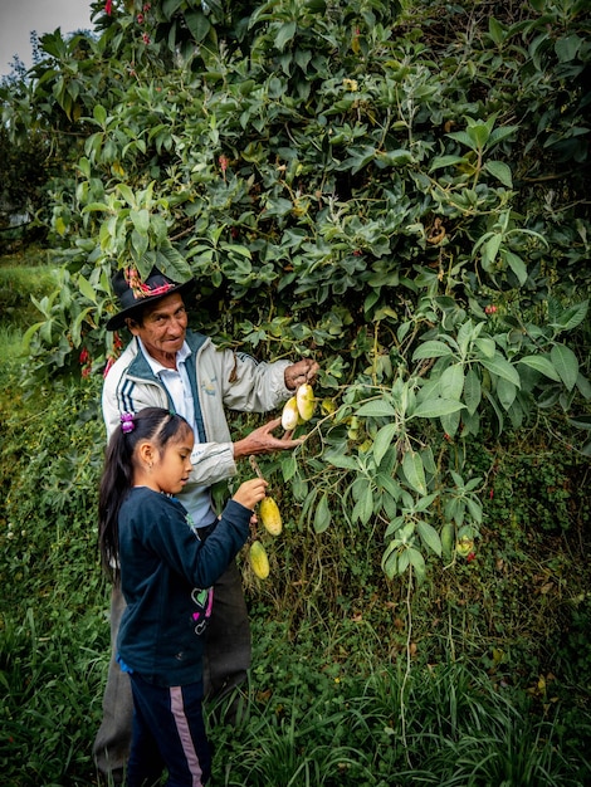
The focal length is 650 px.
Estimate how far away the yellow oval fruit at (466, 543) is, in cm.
196.8
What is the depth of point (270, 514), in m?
1.924
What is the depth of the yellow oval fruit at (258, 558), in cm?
198.3
